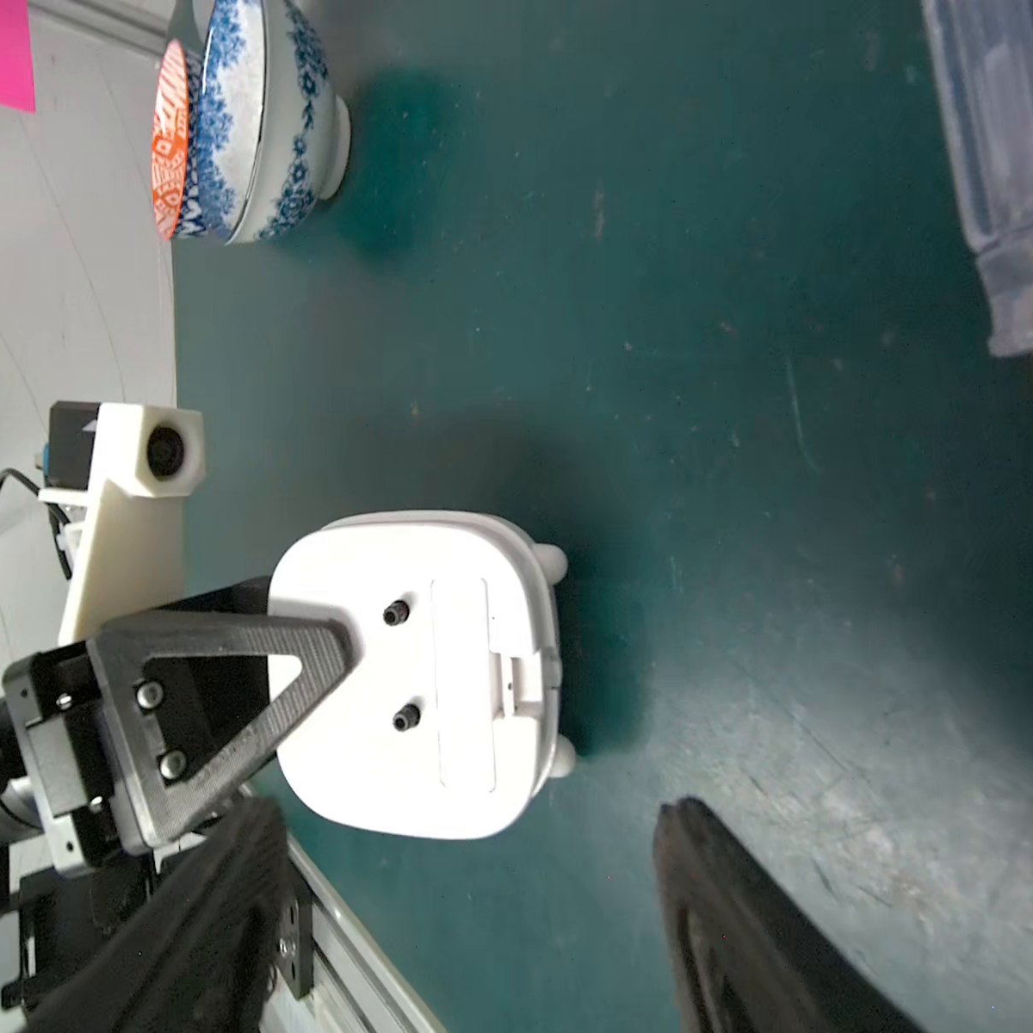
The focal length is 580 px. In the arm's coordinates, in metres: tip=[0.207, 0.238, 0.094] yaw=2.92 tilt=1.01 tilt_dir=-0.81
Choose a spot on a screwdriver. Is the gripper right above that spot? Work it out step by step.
Screwdriver: pixel (1003, 58)
Spot straight below the gripper: (748, 729)
Offset right in the image ≈ 0.049 m
Offset up in the image ≈ 0.132 m
Image right, in the arm's axes = (cos(yaw), sin(yaw)) = (cos(2.92), sin(2.92)) = (-0.976, 0.220)
Image up, in the arm's axes = (-sin(yaw), cos(yaw)) = (-0.220, -0.976)
Move = offset right × image right + offset up × image up = 0.049 × (-0.976, 0.220) + 0.132 × (-0.220, -0.976) = (-0.077, -0.118) m
Goal = tip + move = (0.207, 0.238) + (-0.077, -0.118) = (0.130, 0.120) m
Distance to move = √((-0.077)² + (-0.118)²) = 0.141 m
Lined up (within 0.02 m)? 0.141 ≥ 0.02, so no
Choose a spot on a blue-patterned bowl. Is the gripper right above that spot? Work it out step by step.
Blue-patterned bowl: pixel (303, 120)
Spot straight below the gripper: (748, 729)
Offset right in the image ≈ -0.185 m
Offset up in the image ≈ 0.225 m
Image right, in the arm's axes = (cos(yaw), sin(yaw)) = (cos(2.92), sin(2.92)) = (-0.976, 0.220)
Image up, in the arm's axes = (-sin(yaw), cos(yaw)) = (-0.220, -0.976)
Move = offset right × image right + offset up × image up = -0.185 × (-0.976, 0.220) + 0.225 × (-0.220, -0.976) = (0.131, -0.260) m
Goal = tip + move = (0.207, 0.238) + (0.131, -0.260) = (0.338, -0.022) m
Distance to move = √(0.131² + (-0.260)²) = 0.291 m
Lined up (within 0.02 m)? 0.291 ≥ 0.02, so no
